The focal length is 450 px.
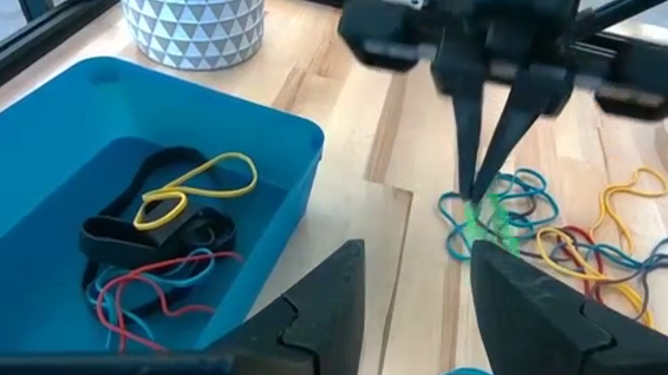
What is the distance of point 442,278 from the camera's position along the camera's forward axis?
12.24 inches

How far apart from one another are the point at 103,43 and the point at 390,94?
287mm

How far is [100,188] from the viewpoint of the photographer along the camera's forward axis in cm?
34.0

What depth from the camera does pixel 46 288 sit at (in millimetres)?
287

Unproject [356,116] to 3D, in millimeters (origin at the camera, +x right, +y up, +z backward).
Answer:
(23, 67, -424)

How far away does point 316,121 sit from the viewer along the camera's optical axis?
414mm

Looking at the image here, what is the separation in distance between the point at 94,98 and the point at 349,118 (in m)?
0.204

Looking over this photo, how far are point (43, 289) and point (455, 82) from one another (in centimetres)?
27.0

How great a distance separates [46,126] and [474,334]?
0.315 m

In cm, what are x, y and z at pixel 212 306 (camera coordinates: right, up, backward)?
(-7.3, -7.3, -28.4)

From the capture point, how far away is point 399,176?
0.376m

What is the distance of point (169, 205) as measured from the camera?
29.7cm

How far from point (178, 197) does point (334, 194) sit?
0.116 metres

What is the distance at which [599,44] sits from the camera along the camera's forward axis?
0.531 meters

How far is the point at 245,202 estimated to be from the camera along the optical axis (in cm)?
33.9

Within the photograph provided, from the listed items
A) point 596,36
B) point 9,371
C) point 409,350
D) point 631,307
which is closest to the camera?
point 9,371

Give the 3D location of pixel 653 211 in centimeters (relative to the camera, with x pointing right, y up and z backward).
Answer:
(28.5, -2.1, -37.1)

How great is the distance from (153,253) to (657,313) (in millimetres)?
345

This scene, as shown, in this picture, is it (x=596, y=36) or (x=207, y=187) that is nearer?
(x=207, y=187)

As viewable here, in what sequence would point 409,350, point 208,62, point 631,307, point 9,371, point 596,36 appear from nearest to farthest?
point 9,371 < point 409,350 < point 631,307 < point 208,62 < point 596,36

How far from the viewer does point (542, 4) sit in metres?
0.180

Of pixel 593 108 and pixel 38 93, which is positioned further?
pixel 593 108

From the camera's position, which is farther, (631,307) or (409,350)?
(631,307)
